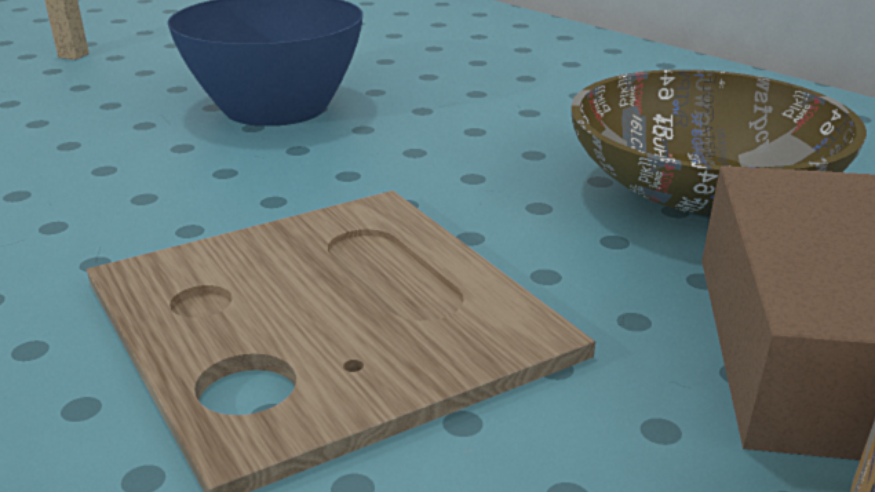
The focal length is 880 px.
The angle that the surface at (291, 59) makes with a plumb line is 16 degrees.
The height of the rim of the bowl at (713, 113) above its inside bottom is 4.0cm.
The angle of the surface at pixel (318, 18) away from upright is 18 degrees.
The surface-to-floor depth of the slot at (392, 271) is 0.4cm.
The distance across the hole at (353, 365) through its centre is 0.9cm.
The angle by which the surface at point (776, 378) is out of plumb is 0 degrees.
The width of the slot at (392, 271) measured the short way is 3.8cm.
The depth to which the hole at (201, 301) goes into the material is 0.5cm.
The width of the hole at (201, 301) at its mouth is 2.8cm.
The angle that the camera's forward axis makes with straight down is 61 degrees.
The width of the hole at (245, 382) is 4.1cm.
